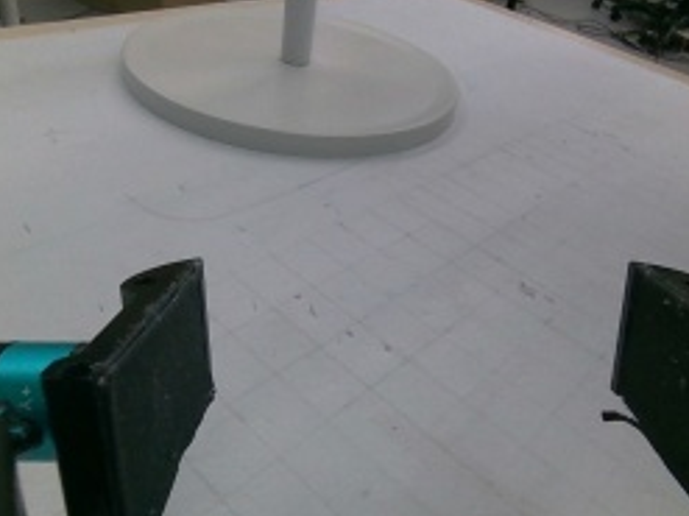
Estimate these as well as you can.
**Question:** Which is the closer of the two, the spot at (274, 453) or the spot at (313, 179)? Use a full sentence.
**Answer:** In this photo, of the spot at (274, 453) and the spot at (313, 179), the one closer to the camera is the spot at (274, 453).

**Question:** Work out how far the spot at (682, 191) is from the camera's viewpoint. (Unit: centimetres) Use a full sentence.
**Answer:** Looking through the camera, the spot at (682, 191) is about 34.6 centimeters away.

**Question:** how far is the spot at (157, 205) from the spot at (450, 369) in real life
(Unit: centimetres) Use a full sentence.
**Answer:** The Euclidean distance from the spot at (450, 369) to the spot at (157, 205) measures 14.2 centimeters.

